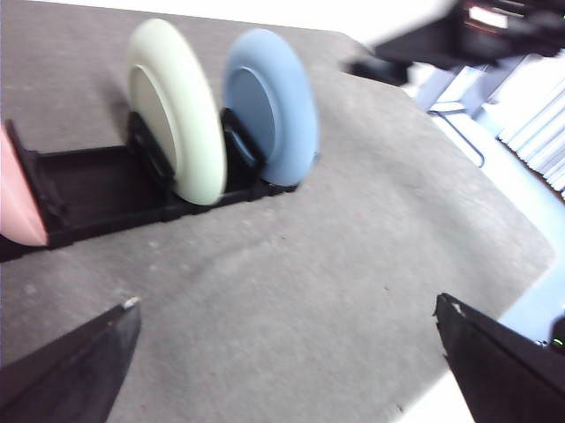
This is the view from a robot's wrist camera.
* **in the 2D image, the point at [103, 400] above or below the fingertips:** Below.
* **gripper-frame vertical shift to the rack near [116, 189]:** Down by 71 millimeters.
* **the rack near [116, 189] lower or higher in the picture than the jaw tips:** Higher.
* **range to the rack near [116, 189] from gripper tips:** 417 millimeters.
